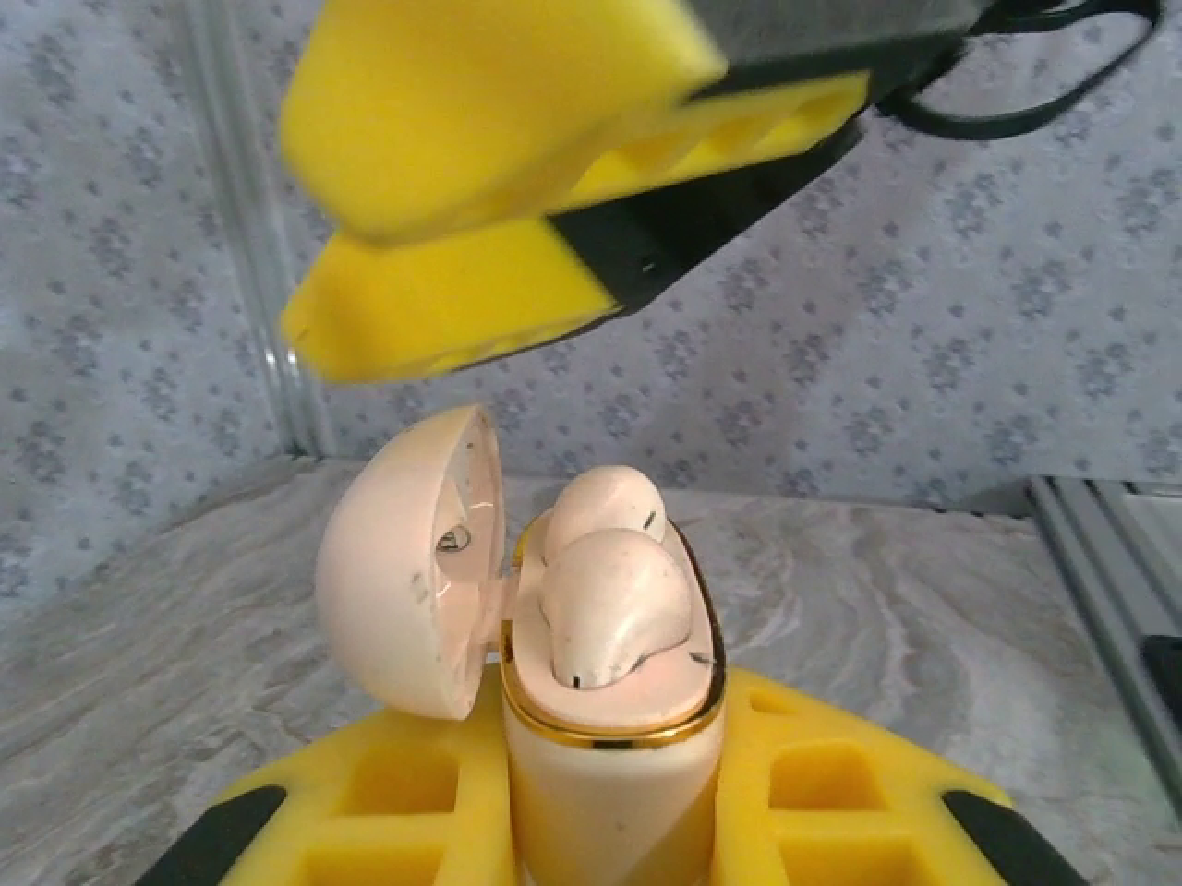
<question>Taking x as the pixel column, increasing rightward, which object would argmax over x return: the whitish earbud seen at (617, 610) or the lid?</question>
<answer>the whitish earbud</answer>
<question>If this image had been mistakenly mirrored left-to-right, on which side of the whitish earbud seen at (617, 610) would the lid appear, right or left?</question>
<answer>right</answer>
